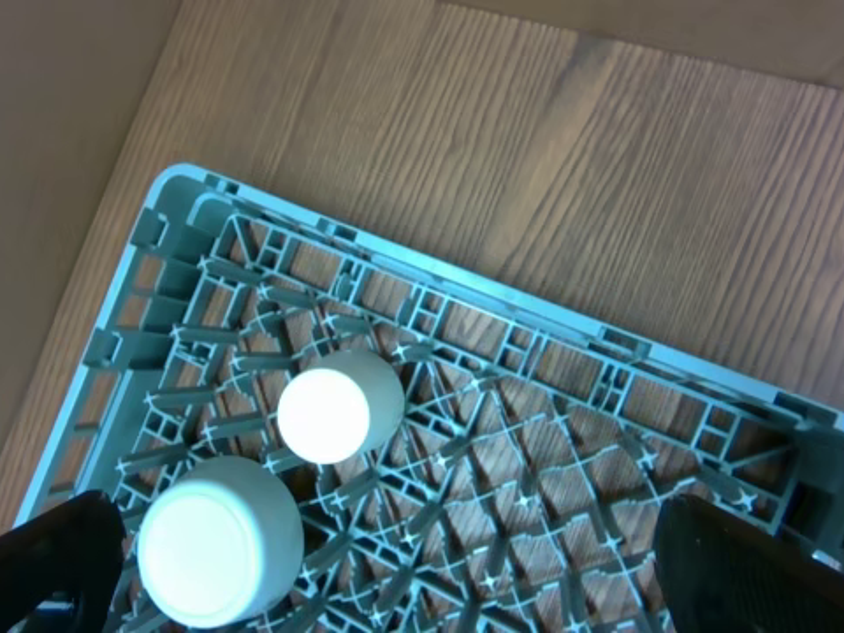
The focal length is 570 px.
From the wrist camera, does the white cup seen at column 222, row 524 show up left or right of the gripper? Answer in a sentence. To grasp the white cup seen at column 222, row 524, the jaws have to slide left.
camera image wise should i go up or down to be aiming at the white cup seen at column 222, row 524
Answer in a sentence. To point straight at the white cup seen at column 222, row 524, the robot's hand shifts in its camera picture down.
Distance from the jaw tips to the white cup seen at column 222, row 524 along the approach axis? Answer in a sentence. The approach depth from the fingertips to the white cup seen at column 222, row 524 is about 21.6 cm.
